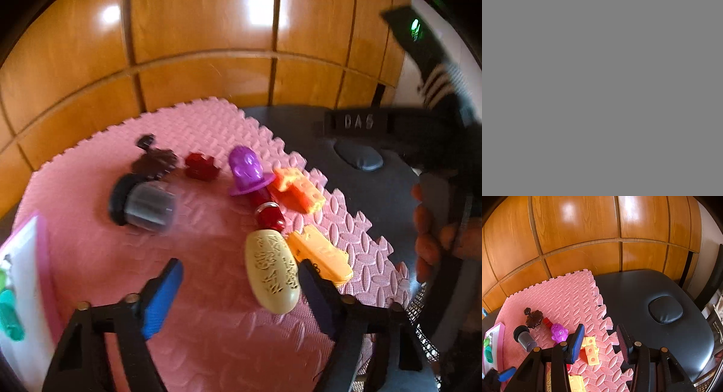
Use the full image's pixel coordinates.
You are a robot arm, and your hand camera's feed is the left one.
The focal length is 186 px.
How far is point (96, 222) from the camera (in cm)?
18.7
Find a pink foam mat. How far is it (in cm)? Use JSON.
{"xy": [210, 331], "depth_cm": 12.9}
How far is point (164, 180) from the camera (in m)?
0.235
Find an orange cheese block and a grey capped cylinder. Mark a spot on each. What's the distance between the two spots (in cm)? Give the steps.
Orange cheese block: at (297, 188), depth ≈ 20.8 cm
Grey capped cylinder: at (144, 203), depth ≈ 15.6 cm
Offset in the image plane ≈ 15.6 cm
Depth offset = 20.8 − 15.6 = 5.2 cm
Straight-line distance = √(offset in the image plane² + depth offset²) = √(15.6² + 5.2²) = 16.4 cm
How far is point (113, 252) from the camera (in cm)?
16.6
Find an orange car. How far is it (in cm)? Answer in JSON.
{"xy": [319, 252], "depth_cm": 14.9}
